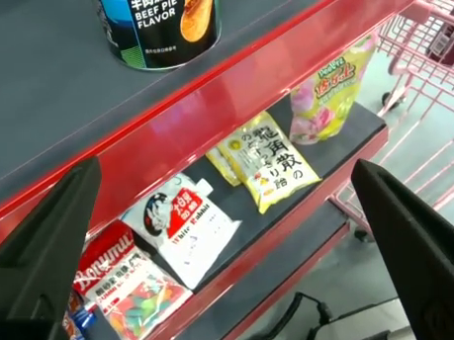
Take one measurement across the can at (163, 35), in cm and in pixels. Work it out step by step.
True span ≈ 5.8 cm
Opposite edges: (106, 35), (219, 35)
Span in pixels = 219 − 106 = 113 px
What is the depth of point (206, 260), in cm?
53.4
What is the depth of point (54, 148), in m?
0.150
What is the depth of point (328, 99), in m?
0.577
